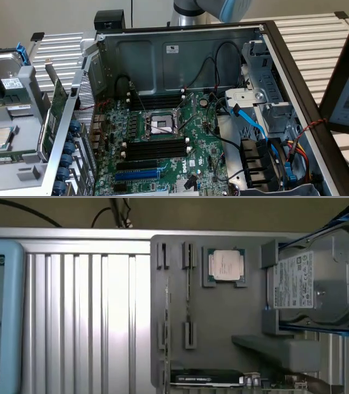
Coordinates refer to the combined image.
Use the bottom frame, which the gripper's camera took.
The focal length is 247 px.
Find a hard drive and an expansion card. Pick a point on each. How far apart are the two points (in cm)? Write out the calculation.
Hard drive: pixel (308, 283), depth ≈ 26.6 cm
Expansion card: pixel (212, 378), depth ≈ 27.8 cm
Offset across the image ≈ 14.8 cm
Depth offset = 27.8 − 26.6 = 1.2 cm
Straight-line distance = √(offset across the image² + depth offset²) = √(14.8² + 1.2²) = 14.8 cm
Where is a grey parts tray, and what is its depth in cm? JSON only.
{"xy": [218, 333], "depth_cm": 35.4}
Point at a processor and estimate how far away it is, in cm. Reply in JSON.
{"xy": [225, 266], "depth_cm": 34.0}
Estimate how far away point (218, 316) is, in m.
0.353
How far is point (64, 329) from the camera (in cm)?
34.9
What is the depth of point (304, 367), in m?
0.218
